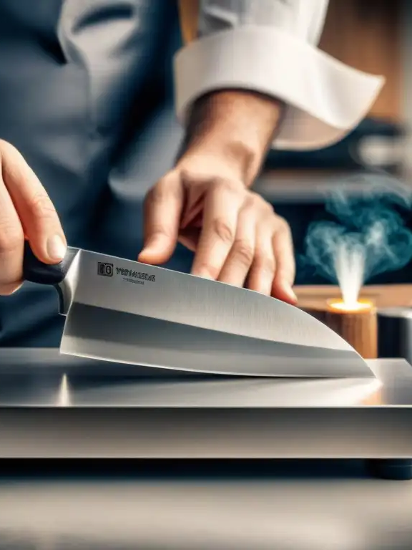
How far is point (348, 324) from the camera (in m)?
0.995
